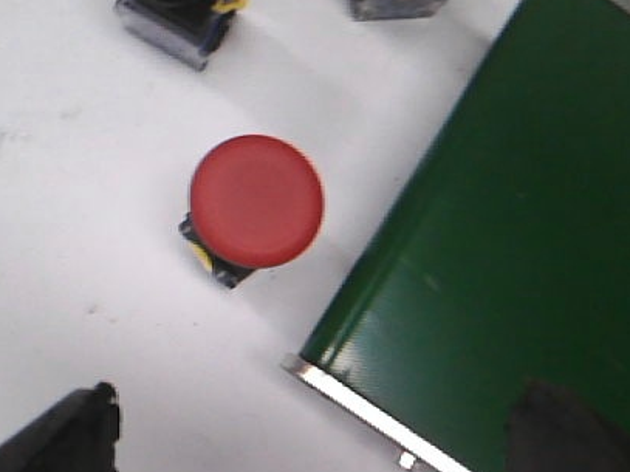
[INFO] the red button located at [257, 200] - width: 37 mm
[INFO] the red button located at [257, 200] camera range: 213 mm
